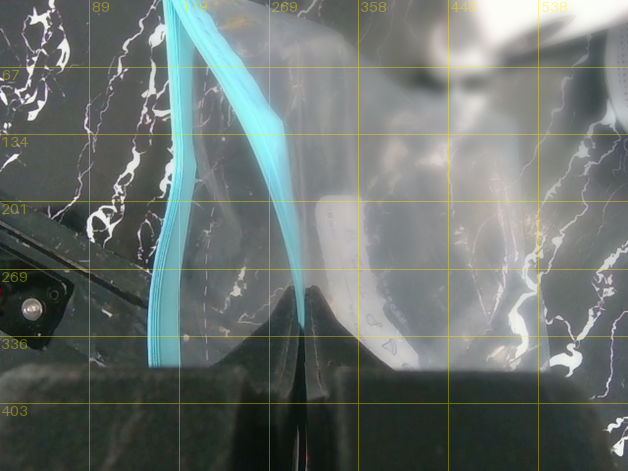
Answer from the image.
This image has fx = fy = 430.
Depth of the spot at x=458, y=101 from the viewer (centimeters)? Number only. 32.8
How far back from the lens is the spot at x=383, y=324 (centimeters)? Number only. 33.2
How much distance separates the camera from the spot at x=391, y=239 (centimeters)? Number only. 33.4
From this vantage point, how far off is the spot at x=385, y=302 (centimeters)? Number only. 33.2
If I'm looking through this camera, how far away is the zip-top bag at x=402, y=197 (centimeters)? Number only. 33.3
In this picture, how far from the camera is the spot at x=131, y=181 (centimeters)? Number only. 36.3
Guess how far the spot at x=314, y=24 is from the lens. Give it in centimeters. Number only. 33.9
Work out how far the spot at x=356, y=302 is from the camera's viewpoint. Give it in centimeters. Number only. 33.3
